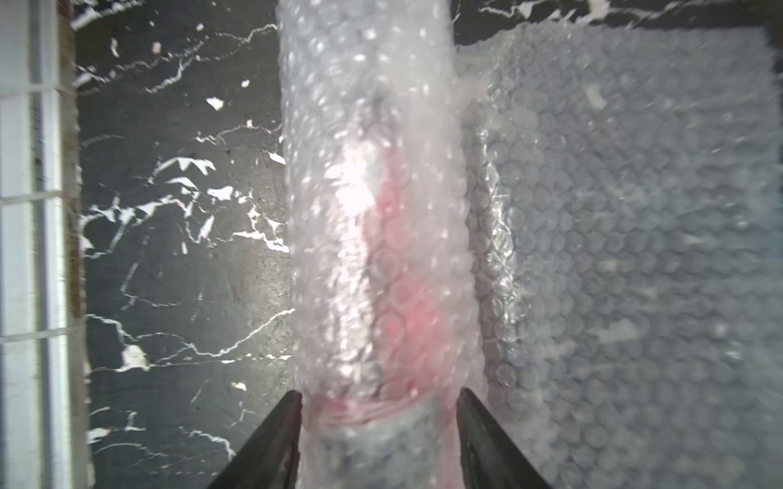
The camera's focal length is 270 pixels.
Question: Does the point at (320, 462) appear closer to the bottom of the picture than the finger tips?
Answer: yes

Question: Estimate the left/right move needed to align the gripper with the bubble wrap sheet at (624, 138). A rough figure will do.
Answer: 12 cm right

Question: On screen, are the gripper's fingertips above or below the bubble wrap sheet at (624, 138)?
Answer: below

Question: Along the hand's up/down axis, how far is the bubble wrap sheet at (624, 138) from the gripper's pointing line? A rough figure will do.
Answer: 7 cm up

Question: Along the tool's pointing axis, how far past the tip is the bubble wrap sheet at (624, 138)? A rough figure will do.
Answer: 9 cm

